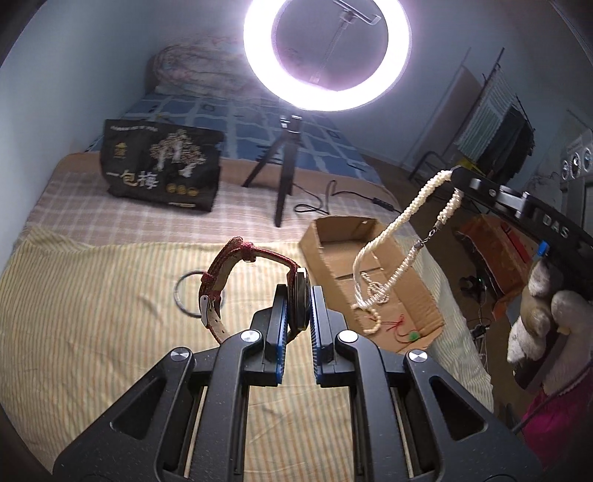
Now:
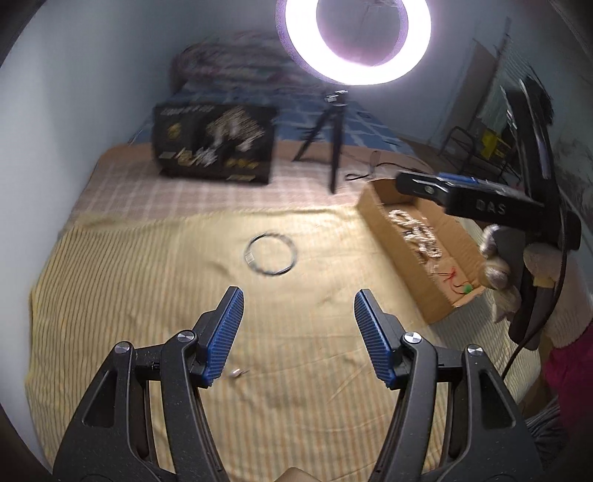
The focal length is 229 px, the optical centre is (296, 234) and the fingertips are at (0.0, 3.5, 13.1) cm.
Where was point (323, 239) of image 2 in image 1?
[257, 280]
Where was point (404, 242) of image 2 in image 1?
[342, 290]
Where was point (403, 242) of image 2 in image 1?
[339, 290]
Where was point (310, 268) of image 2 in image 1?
[238, 312]
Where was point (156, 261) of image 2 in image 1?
[92, 290]
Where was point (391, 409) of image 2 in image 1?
[311, 458]
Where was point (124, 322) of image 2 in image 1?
[64, 348]
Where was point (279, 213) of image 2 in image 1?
[214, 248]
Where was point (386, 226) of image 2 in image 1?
[324, 272]
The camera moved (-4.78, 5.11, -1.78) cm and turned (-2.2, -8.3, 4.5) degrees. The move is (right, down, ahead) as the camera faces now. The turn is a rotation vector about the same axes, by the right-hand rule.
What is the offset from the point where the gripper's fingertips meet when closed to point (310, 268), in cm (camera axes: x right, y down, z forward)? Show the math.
Match in image 1: (238, 312)
Lens distortion: too large to triangulate
Depth ≈ 31.9 cm
Right of the camera ≈ 1.9 cm
Down from the camera ≈ 4.9 cm
Offset = (right, down, depth) − fingertips = (1.9, 4.9, 31.9) − (0.0, 3.5, 13.1) = (1.9, 1.4, 18.8) cm
Would the fingertips close on that exact spot? no
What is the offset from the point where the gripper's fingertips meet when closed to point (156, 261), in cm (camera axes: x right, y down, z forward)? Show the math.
Match in image 1: (92, 290)
Lens distortion: too large to triangulate
Depth ≈ 27.1 cm
Right of the camera ≈ -19.3 cm
Down from the camera ≈ 3.8 cm
Offset = (right, down, depth) − fingertips = (-19.3, 3.8, 27.1) − (0.0, 3.5, 13.1) = (-19.3, 0.3, 14.0) cm
Would the fingertips close on that exact spot? no
